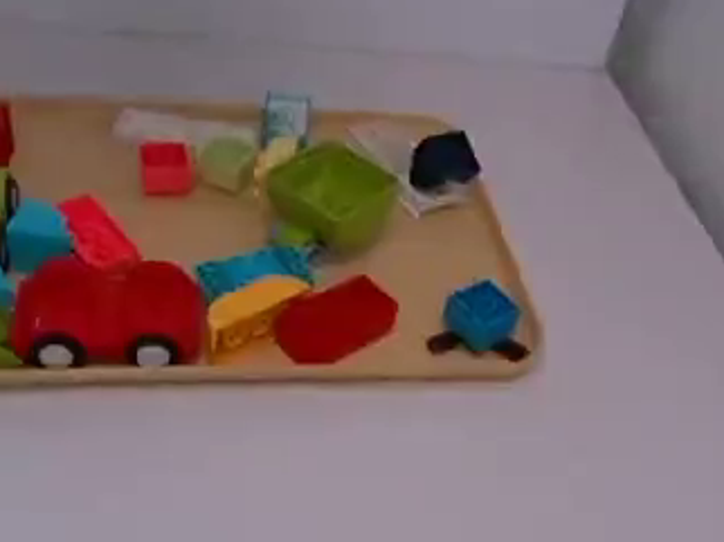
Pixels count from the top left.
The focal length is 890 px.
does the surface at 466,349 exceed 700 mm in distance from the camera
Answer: Nope
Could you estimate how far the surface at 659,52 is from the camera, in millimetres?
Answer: 768 mm
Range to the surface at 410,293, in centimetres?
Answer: 54.4 cm
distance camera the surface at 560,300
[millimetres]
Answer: 564 mm
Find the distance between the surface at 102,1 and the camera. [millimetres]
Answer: 738 mm
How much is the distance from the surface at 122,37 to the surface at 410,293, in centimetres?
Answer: 37.0 cm
